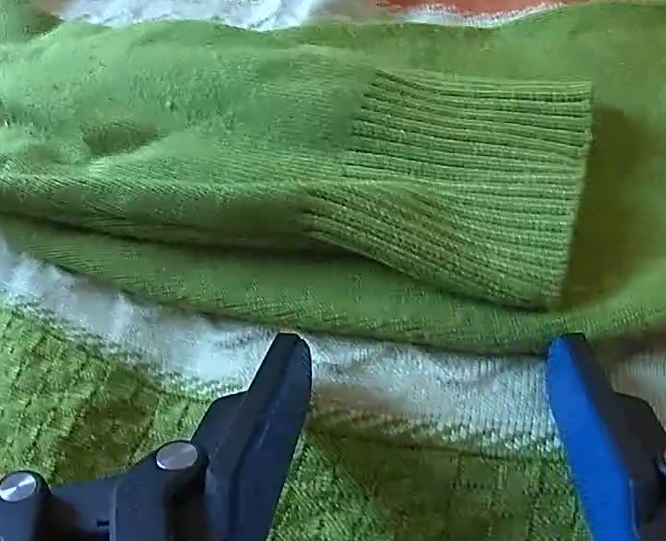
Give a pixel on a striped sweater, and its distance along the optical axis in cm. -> column 72, row 396, 13.1 centimetres
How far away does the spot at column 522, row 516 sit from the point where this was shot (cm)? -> 10.0 centimetres.
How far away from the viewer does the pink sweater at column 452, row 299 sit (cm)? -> I can't tell, because I don't see any pink sweater.
